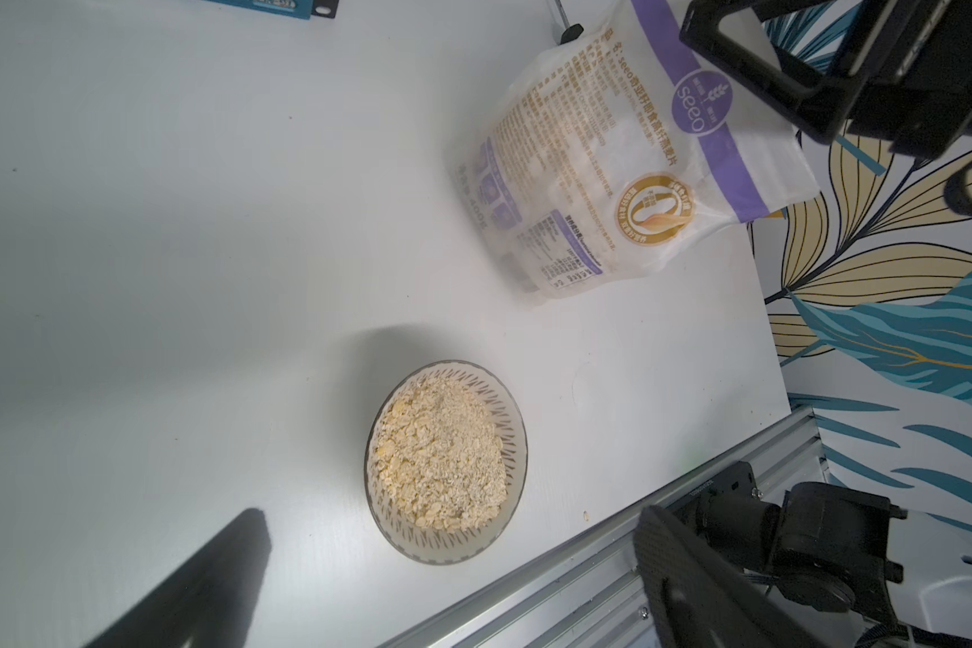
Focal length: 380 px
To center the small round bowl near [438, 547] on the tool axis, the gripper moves 0.7cm left and 14.2cm down.
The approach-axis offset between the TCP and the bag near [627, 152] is 18.1cm.
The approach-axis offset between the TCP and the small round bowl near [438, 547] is 8.5cm.
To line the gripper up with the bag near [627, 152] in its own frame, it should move 10.7cm right and 6.2cm up.
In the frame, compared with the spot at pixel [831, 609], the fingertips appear higher.
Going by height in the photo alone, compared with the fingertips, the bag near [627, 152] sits higher.
